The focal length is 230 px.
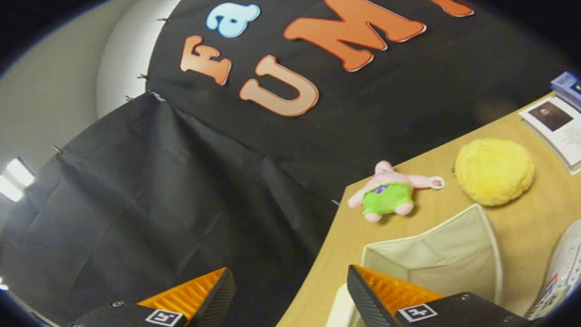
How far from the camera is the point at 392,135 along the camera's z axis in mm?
728

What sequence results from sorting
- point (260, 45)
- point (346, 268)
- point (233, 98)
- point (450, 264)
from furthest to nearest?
1. point (233, 98)
2. point (260, 45)
3. point (346, 268)
4. point (450, 264)

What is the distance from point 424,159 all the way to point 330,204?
601 mm

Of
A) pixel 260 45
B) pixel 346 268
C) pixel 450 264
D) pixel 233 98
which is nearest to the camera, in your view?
pixel 450 264

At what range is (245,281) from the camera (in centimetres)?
76.6

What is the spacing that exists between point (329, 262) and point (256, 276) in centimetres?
39.8

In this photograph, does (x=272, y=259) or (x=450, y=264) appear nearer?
(x=450, y=264)

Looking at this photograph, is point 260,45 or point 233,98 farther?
point 233,98

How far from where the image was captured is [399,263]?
301 millimetres

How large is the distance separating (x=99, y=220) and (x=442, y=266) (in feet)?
3.243

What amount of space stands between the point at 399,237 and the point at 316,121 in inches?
21.42

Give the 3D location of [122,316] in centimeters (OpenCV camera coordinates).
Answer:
(-7.1, 6.9, 5.1)

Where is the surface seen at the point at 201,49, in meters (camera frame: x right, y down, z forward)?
(-0.337, -0.528, 0.734)

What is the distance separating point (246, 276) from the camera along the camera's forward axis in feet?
2.565

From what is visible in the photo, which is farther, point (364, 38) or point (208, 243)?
point (208, 243)

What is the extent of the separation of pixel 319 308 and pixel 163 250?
1.912ft

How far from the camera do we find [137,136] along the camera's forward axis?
0.809m

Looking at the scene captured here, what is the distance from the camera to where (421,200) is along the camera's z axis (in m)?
0.484

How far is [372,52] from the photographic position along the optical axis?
1.818 feet

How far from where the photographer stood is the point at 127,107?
822 mm

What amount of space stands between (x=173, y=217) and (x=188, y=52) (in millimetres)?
767

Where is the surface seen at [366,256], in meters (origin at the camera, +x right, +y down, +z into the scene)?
(0.113, 0.153, 0.289)

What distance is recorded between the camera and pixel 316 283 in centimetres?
53.5
